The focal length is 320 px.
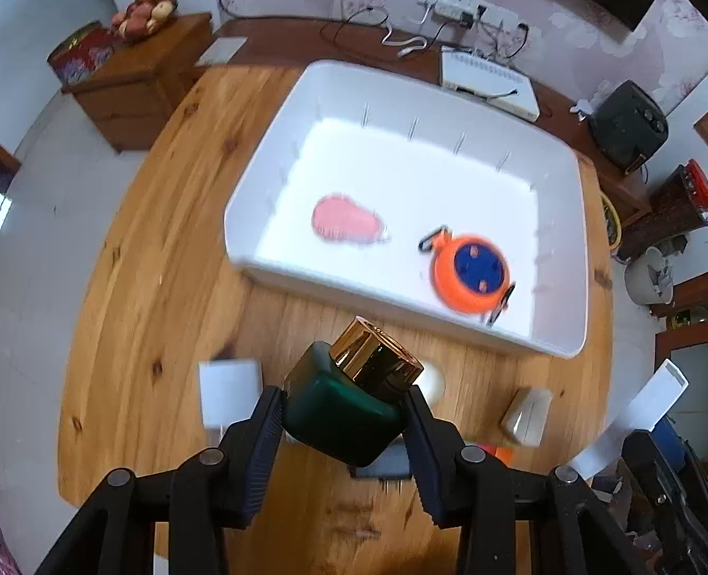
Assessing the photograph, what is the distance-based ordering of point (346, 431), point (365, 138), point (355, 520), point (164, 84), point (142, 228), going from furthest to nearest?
point (164, 84)
point (365, 138)
point (142, 228)
point (355, 520)
point (346, 431)

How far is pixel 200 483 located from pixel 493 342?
0.266 metres

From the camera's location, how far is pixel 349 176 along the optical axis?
348 millimetres

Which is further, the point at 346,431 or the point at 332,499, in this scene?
the point at 332,499

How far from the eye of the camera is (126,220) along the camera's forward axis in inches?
12.41

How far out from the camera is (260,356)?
286mm

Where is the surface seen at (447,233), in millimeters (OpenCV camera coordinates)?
(95, -55, 317)

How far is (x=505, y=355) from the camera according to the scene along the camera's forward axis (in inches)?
12.11

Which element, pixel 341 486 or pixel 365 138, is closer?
pixel 341 486

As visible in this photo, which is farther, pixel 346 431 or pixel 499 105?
pixel 499 105

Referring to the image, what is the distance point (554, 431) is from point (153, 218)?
1.714 feet

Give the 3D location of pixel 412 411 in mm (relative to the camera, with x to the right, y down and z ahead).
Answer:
(19, 39, 95)

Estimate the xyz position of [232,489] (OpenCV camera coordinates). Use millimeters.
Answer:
(-28, 46, 60)

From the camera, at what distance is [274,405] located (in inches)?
3.80

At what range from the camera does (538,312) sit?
304 mm

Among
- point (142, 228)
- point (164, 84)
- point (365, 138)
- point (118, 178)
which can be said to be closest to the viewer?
point (142, 228)

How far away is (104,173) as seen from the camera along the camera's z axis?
107.2 centimetres

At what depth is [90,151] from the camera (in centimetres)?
110.1

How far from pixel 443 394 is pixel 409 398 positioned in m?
0.205

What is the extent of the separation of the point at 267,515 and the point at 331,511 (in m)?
0.063

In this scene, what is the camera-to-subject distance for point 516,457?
0.277 metres

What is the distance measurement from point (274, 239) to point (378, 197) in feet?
0.394

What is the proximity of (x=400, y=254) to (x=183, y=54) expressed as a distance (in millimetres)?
1078
